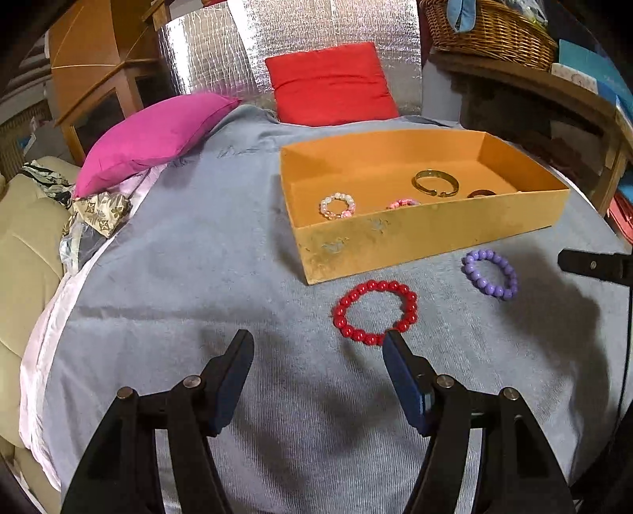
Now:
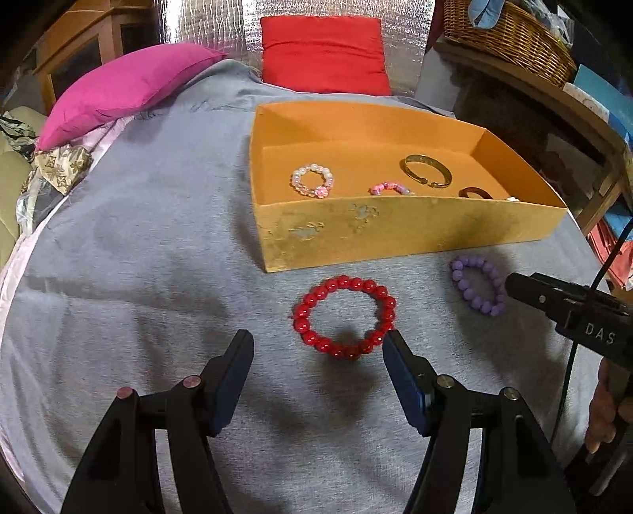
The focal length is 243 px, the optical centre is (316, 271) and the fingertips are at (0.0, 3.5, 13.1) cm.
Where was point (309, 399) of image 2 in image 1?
[350, 380]
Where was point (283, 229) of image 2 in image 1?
[317, 246]
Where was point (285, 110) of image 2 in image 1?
[306, 149]
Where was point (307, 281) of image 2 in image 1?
[342, 288]
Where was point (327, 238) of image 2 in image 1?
[353, 249]
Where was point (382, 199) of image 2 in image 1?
[392, 211]
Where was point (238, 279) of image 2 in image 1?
[284, 291]
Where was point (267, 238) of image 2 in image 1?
[305, 254]
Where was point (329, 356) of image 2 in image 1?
[364, 344]
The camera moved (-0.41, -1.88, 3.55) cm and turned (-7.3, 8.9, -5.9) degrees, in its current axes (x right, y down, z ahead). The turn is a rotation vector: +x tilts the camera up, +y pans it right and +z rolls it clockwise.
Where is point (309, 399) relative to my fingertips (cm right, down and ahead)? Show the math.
In image 1: (350, 380)
Lens distortion: noticeable, but triangulation still works here
Without the rotation = (350, 380) rotated by (7.3, -8.9, 5.9) degrees = (302, 345)
Disparity in y = 345 - 399 = -54 px
Pixels from centre = 345 - 271 = 74 px
Depth = (focal length * move down - pixels from centre * move ahead) / disparity = (243 * (-1.88) - 74 * 3.55) / (-54) = (-456.84 - 262.7) / (-54) = -719.54 / (-54) = 13.3 cm
Right of the camera: about -0.4 cm
Down from the camera: about 7.8 cm
From the fingertips = (right, down, depth) - fingertips = (-0.4, 7.8, 13.3) - (0.0, 3.5, 13.1) = (-0.4, 4.3, 0.2) cm
Would closing now pinch that exact spot? no
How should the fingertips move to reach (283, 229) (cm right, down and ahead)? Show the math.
In image 1: (317, 246)
Lens distortion: small
Without the rotation = (317, 246) rotated by (7.3, -8.9, 5.9) degrees = (283, 212)
Disparity in y = 212 - 229 = -17 px
Pixels from centre = 212 - 271 = -59 px
Depth = (focal length * move down - pixels from centre * move ahead) / disparity = (243 * (-1.88) - (-59) * 3.55) / (-17) = (-456.84 - (-209.45)) / (-17) = -247.39 / (-17) = 14.6 cm
Right of the camera = (x - centre x) * depth / focal length = (283 - 316) * 14.6 / 243 = -2.0 cm
Down from the camera = (y - centre y) * depth / focal length = (229 - 271) * 14.6 / 243 = -2.5 cm
From the fingertips = (right, down, depth) - fingertips = (-2.0, -2.5, 14.6) - (0.0, 3.5, 13.1) = (-2.0, -6.0, 1.5) cm
Would closing now pinch that exact spot? no
